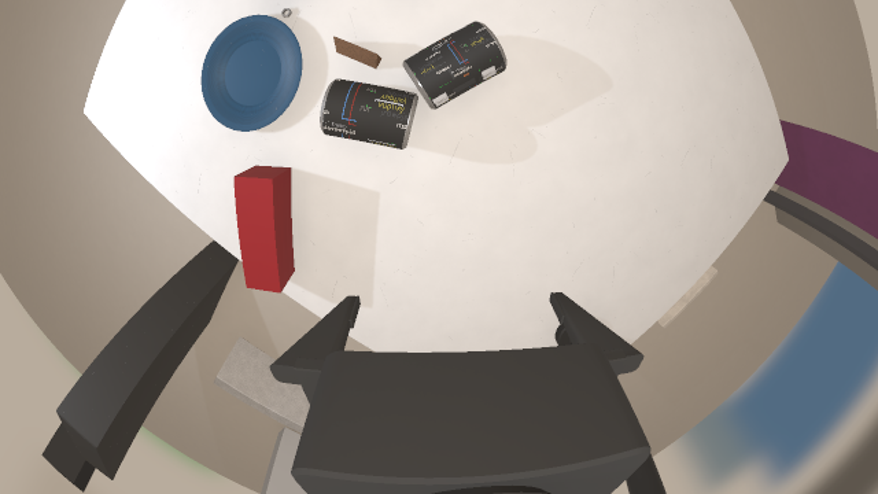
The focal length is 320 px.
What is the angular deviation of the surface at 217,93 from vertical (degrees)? 69 degrees.
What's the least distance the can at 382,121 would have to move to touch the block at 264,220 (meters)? 0.09 m.
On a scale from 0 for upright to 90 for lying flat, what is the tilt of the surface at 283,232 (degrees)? 0 degrees.
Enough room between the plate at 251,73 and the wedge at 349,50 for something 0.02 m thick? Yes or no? Yes.
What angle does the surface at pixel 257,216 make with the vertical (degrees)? 90 degrees.
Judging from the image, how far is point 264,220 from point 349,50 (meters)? 0.25 m.
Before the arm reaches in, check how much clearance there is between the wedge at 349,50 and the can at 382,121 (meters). 0.03 m.
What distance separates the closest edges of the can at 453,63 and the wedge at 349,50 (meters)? 0.03 m.
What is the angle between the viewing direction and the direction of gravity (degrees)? 26 degrees.
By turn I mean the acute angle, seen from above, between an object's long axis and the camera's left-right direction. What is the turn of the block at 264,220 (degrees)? 82 degrees.
